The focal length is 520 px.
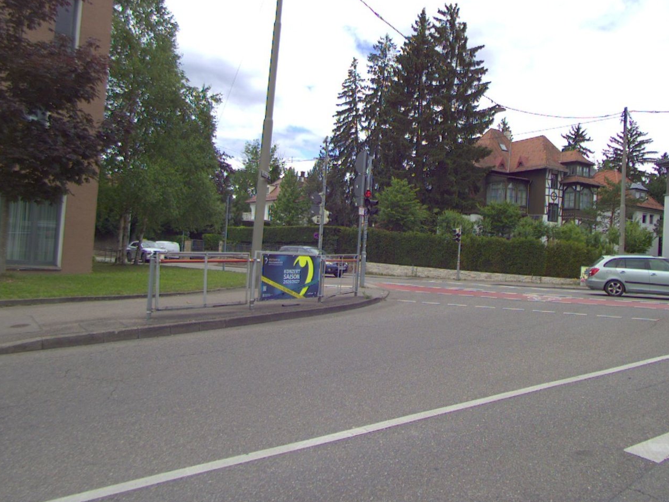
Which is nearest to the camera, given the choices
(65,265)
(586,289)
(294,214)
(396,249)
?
(65,265)

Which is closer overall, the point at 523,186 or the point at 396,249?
the point at 396,249

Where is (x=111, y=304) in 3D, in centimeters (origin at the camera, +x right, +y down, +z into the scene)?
(-431, 99, 1016)

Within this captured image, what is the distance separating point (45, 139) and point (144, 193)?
8.09m

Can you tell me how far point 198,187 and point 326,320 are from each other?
13.4 metres

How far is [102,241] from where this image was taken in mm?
67609

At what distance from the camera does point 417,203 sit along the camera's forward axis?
43300 mm

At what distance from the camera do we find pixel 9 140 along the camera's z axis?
11.2 metres

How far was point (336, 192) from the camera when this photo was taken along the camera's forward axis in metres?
70.8

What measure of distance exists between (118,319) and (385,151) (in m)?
44.3

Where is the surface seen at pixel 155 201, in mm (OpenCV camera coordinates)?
(-7016, -1872, 20466)

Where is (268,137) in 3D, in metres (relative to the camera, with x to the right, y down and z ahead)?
(-1.89, -3.09, 14.67)

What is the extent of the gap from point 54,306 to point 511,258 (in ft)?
94.5

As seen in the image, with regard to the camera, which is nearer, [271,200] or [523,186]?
[523,186]

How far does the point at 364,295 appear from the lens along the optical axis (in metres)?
13.3

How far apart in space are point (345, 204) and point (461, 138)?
56.1ft

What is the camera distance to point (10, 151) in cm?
1068

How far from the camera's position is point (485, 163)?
49184mm

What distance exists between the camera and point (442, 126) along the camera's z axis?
4589 cm

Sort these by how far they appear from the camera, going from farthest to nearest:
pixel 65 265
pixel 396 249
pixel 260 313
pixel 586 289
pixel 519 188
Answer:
pixel 519 188 > pixel 396 249 > pixel 586 289 > pixel 65 265 > pixel 260 313

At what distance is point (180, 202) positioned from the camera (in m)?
21.7

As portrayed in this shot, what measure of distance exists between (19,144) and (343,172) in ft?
176

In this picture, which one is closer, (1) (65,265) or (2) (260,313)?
(2) (260,313)
